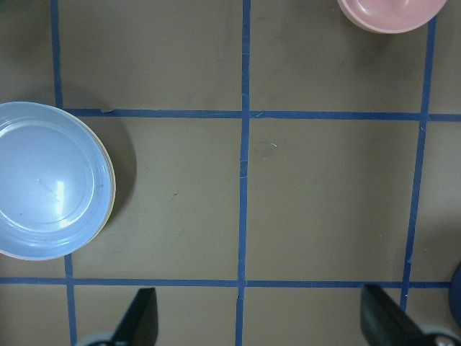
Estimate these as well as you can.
| forward TCP travel left to the blue plate @ (58, 178) | 11.5 inches |
| fingertip-to-blue plate @ (58, 178) lateral offset | left by 9.7 inches |
| EE-frame vertical error the blue plate @ (58, 178) | up by 1.0 inches |
